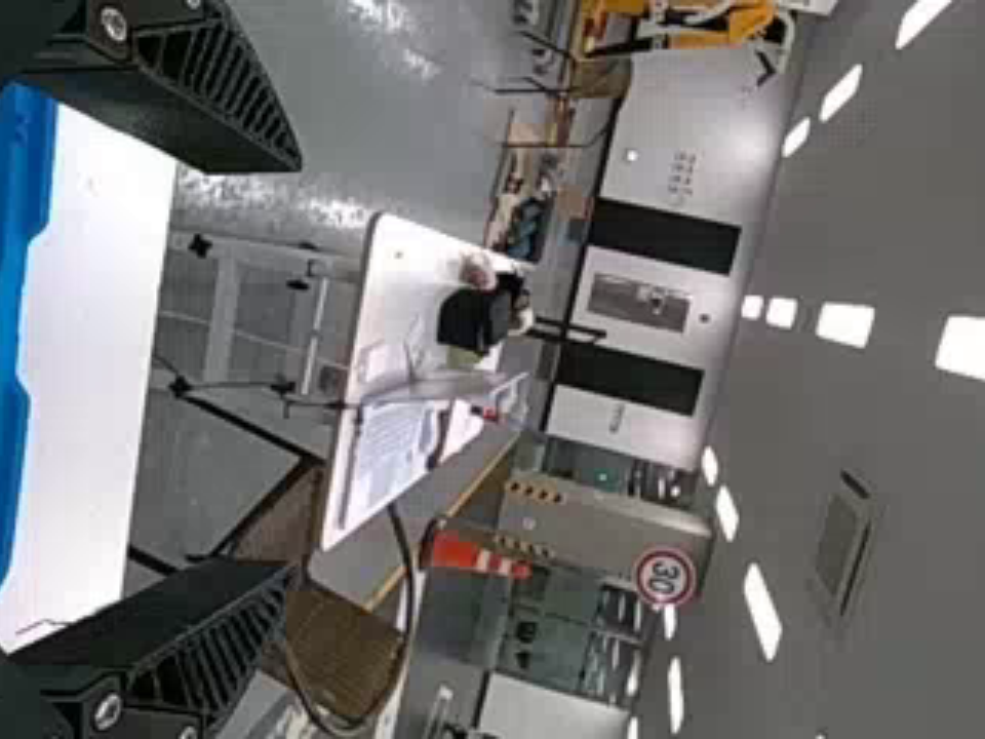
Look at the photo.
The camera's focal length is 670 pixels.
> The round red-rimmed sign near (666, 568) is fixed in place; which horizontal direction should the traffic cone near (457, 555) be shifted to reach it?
Right
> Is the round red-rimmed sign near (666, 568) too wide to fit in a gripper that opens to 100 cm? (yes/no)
No
